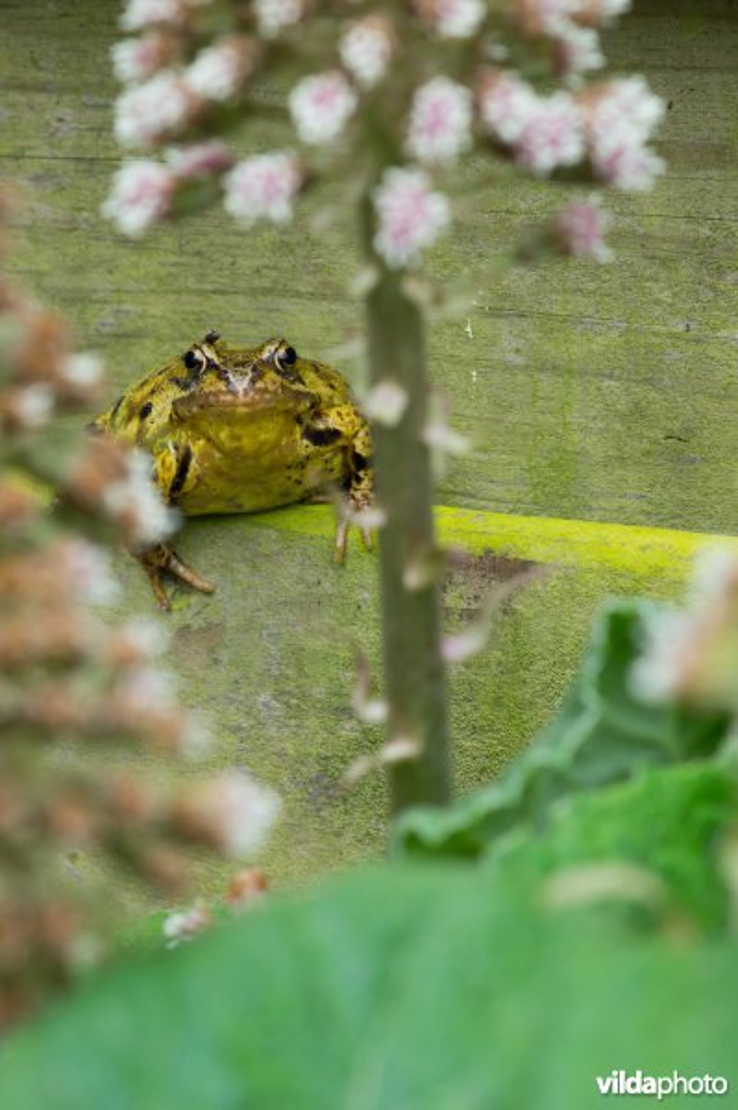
Question: depth of the bumpy flower stem located at (x=407, y=546)
Answer: about 511 mm

Question: Point (x=159, y=39) closer than point (x=507, y=622)? Reply YES or NO.
Answer: YES

Question: For this image, determine the depth of point (x=672, y=565).
Answer: about 713 mm

Question: From point (x=8, y=716), how far is the bumpy flower stem located at (x=407, y=546)?
Answer: about 92 mm

